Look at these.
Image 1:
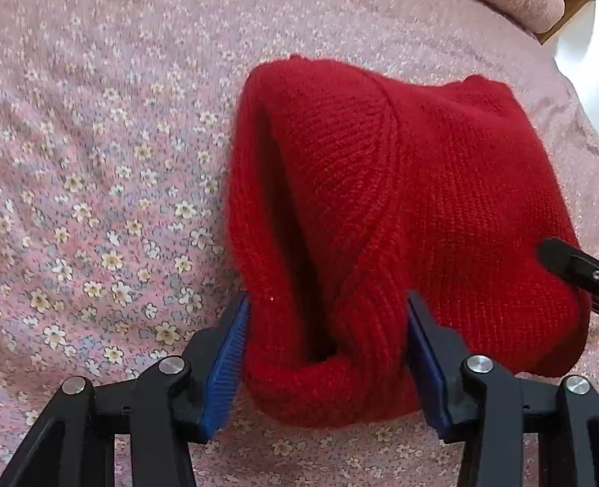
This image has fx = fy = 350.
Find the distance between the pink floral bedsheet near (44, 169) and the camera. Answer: ~6.1 in.
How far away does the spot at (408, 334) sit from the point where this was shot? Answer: ~4.0 in.
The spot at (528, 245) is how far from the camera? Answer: ~6.1 in.
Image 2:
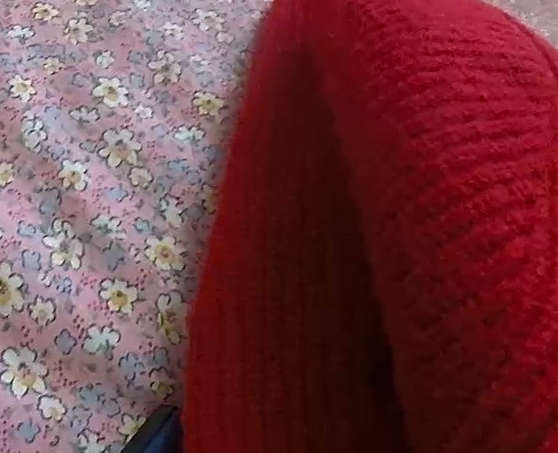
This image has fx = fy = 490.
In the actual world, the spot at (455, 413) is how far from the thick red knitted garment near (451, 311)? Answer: ~0.7 in.
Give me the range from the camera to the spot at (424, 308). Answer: ~3.0 in.
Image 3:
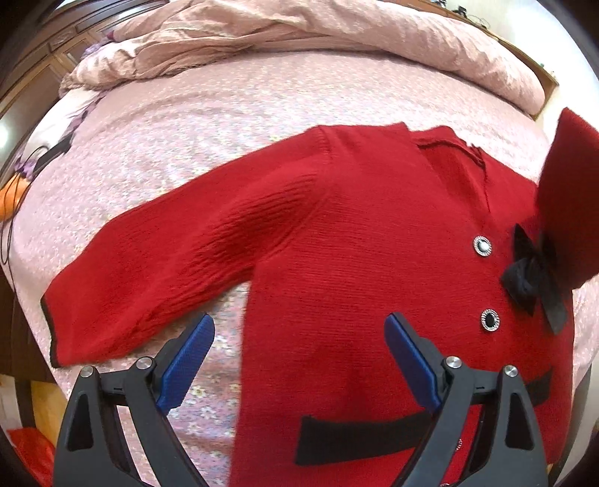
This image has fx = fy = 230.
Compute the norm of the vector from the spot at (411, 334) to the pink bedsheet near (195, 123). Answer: ~13.1 in.
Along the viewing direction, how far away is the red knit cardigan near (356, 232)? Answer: ~7.3 in.
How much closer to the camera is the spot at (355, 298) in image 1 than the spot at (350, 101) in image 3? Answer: 6.6 in.
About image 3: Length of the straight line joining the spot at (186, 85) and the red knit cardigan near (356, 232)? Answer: ~16.9 in.
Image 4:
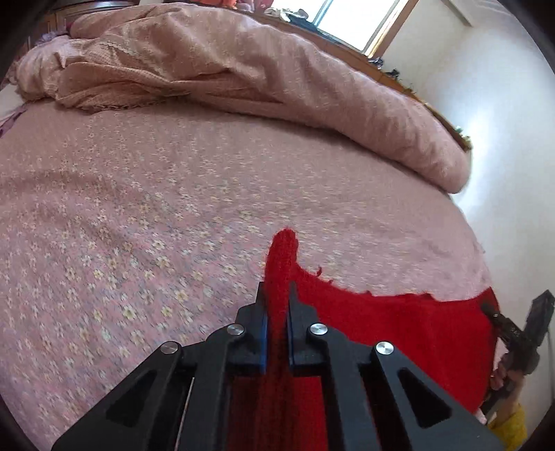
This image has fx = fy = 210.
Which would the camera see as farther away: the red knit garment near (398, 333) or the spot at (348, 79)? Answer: The spot at (348, 79).
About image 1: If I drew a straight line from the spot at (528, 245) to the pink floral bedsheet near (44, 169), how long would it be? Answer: ~10.7 in.
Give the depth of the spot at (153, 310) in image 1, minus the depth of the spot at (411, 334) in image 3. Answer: 2.8 in.
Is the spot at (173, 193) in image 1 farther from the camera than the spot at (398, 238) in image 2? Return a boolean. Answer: True
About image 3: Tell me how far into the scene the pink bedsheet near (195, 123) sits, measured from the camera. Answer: ~10.1 in.
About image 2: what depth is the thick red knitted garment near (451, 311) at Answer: ~2.9 in.
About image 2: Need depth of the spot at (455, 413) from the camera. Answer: ~2.7 in.
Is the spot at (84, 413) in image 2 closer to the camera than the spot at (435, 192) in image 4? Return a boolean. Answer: True
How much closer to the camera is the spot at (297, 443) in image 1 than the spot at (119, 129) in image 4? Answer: 2.2 in.
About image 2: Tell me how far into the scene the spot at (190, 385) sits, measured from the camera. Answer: ~4.0 in.
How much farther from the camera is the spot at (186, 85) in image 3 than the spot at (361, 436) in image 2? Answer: 9.0 in.
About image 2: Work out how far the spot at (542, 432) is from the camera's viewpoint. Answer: ~2.4 in.
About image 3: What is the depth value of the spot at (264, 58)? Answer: ~14.0 in.
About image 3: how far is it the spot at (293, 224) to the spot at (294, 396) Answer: ~5.1 in.
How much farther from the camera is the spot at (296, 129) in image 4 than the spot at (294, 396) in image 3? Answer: 9.9 in.
